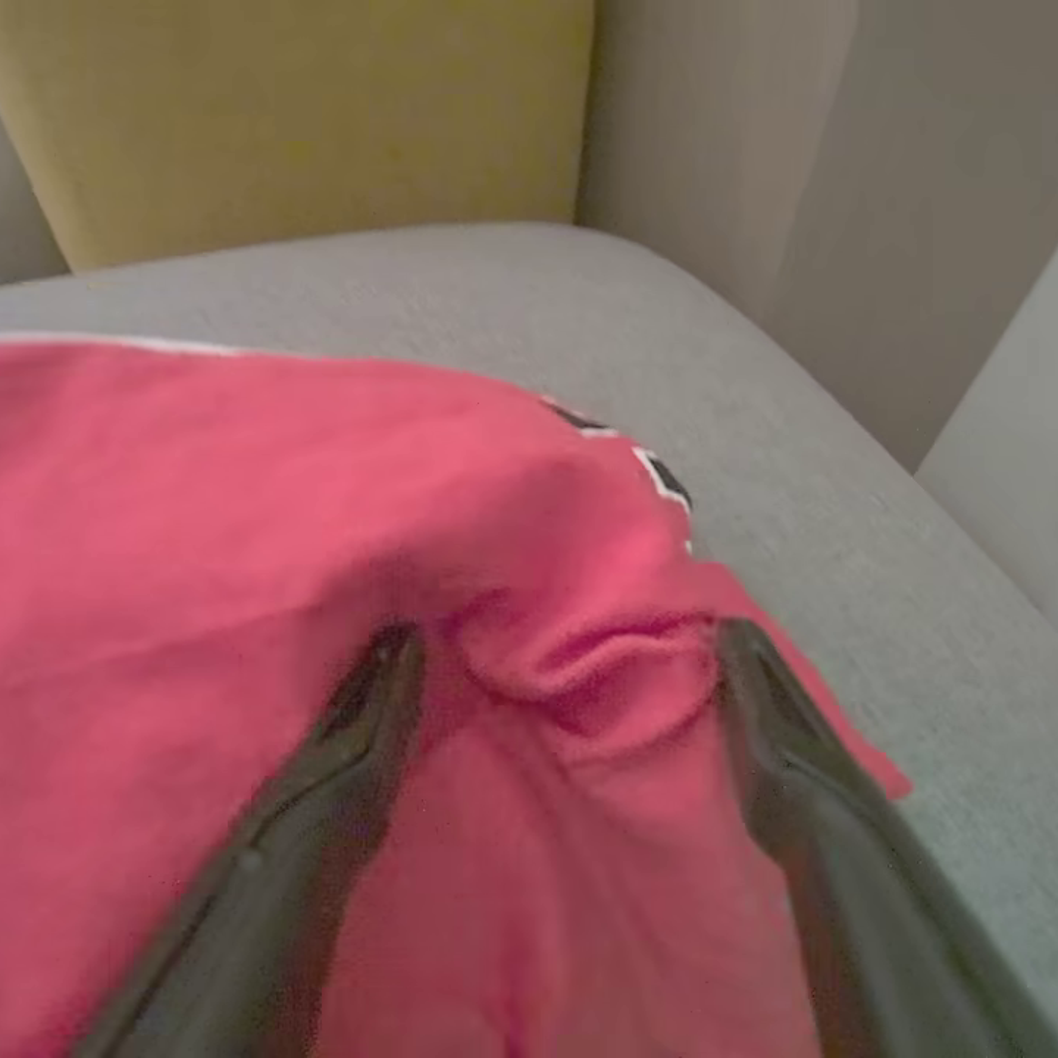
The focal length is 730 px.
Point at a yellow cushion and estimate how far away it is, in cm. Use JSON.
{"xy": [227, 122], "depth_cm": 33.5}
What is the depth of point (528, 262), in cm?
31.6
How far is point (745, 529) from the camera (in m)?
0.22
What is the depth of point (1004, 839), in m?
0.16
